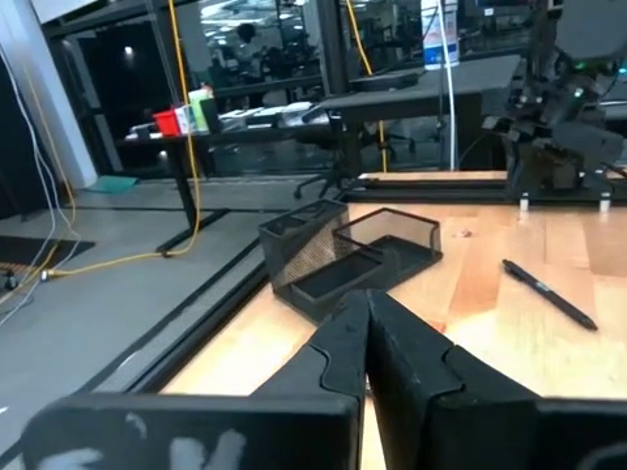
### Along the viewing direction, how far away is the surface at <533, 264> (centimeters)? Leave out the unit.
51.3

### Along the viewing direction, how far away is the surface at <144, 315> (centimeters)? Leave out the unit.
215.7

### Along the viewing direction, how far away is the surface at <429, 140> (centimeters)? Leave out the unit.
339.6

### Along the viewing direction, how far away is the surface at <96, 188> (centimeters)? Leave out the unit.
464.9

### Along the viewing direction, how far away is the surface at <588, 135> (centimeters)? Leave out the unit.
43.3

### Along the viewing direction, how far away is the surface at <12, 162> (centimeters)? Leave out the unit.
384.3

